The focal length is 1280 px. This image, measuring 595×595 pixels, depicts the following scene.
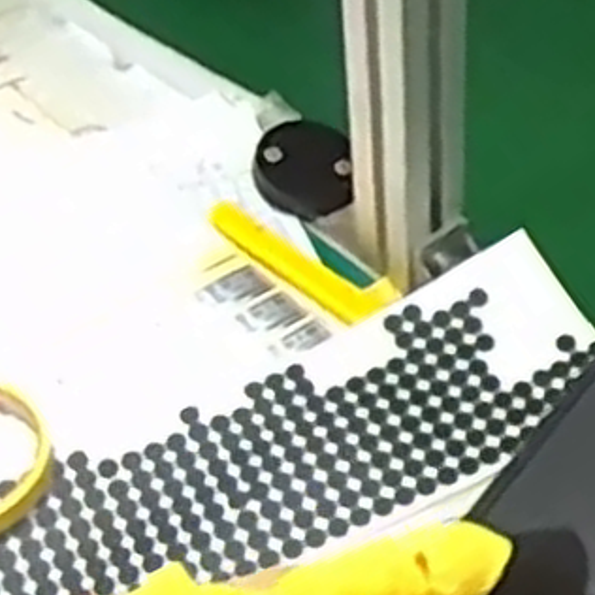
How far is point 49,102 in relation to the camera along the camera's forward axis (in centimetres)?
80.3

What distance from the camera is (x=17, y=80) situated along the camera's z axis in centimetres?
81.2

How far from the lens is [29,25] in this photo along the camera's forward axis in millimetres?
855

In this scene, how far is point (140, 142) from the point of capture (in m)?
0.75

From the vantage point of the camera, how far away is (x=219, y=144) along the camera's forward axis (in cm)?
72.9

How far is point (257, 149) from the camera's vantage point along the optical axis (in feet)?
2.35

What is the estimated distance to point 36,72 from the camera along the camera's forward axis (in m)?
0.81

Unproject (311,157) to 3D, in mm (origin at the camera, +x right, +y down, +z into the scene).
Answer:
(8, -78, 716)

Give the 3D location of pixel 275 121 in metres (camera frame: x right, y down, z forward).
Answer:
(-0.012, -0.100, 0.727)

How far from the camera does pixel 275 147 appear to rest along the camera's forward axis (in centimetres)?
71.7

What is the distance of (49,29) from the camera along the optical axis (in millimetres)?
850
